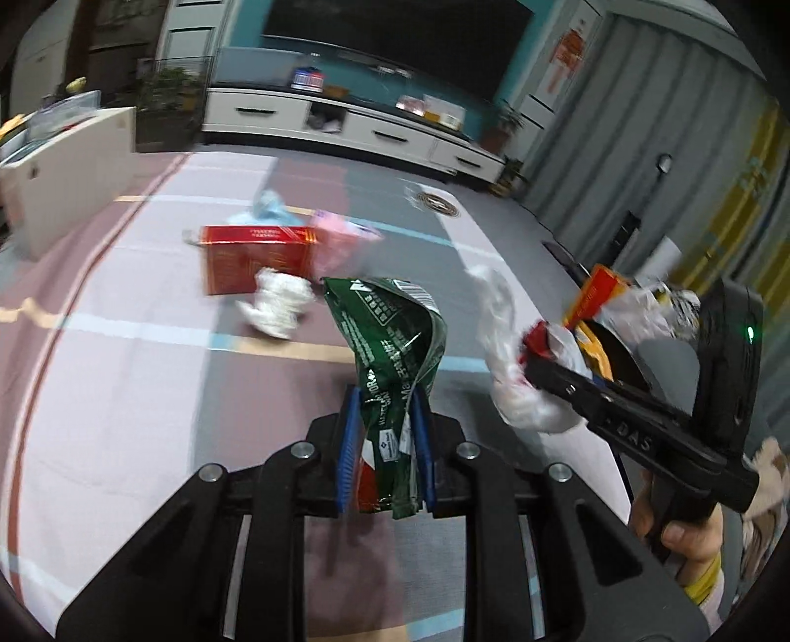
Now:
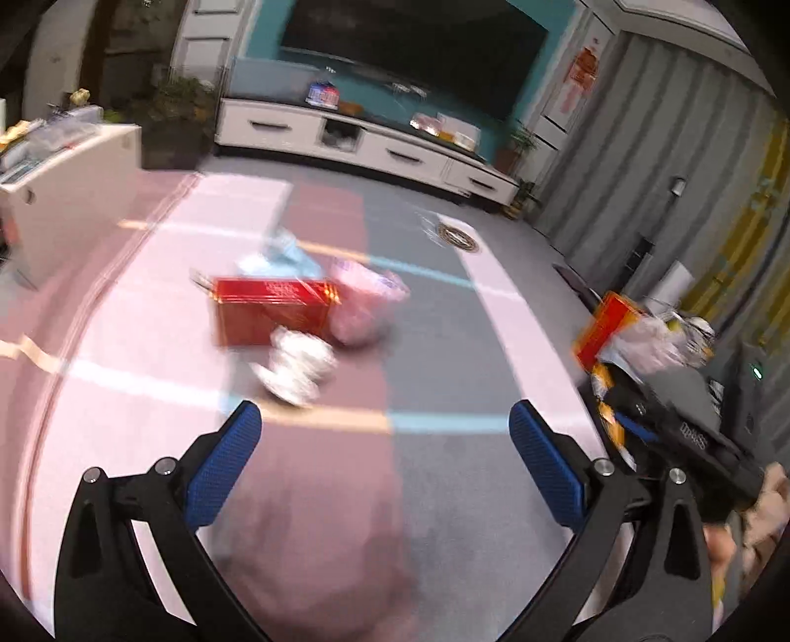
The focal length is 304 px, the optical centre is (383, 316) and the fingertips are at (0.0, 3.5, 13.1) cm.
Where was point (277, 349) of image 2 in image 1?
[261, 289]
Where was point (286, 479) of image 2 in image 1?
[267, 405]
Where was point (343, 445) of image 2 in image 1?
[321, 373]
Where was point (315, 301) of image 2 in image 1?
[295, 242]
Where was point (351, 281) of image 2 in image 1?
[329, 226]
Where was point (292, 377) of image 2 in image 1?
[275, 312]
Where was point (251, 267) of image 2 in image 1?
[237, 221]
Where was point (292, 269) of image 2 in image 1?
[275, 221]
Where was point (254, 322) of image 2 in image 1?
[240, 270]
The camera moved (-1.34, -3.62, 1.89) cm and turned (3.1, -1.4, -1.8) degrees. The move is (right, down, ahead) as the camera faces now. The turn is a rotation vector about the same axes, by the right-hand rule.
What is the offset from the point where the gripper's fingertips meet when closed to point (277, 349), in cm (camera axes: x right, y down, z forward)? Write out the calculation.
Same point in image 1: (261, 289)
Lens distortion: too large to triangulate
Depth ≈ 20.1 cm
Right of the camera ≈ -7.3 cm
Down from the camera ≈ 2.3 cm
From the fingertips = (right, down, depth) - fingertips = (-7.3, 2.3, 20.1) - (0.0, 3.5, 13.1) = (-7.3, -1.2, 7.0) cm
Between the fingers? no
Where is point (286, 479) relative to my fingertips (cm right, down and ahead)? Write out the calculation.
Same point in image 1: (267, 405)
Lens distortion: too large to triangulate
Depth ≈ 16.6 cm
Right of the camera ≈ -6.2 cm
Down from the camera ≈ 10.3 cm
From the fingertips = (right, down, depth) - fingertips = (-6.2, 10.3, 16.6) - (0.0, 3.5, 13.1) = (-6.2, 6.8, 3.5) cm
Between the fingers? no
